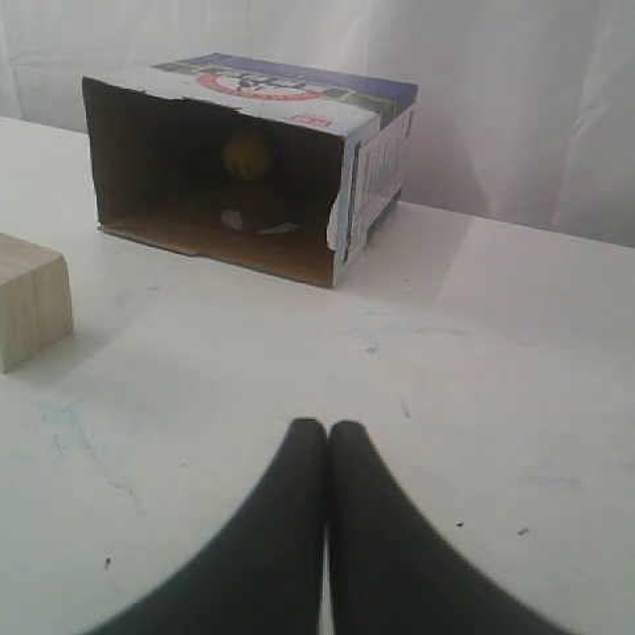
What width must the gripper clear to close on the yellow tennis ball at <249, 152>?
approx. 5.5 centimeters
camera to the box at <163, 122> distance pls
approx. 66.4 centimeters
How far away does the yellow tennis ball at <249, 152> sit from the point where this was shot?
approx. 72.7 centimeters
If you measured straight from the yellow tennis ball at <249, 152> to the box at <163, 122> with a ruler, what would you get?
approx. 10.3 centimeters
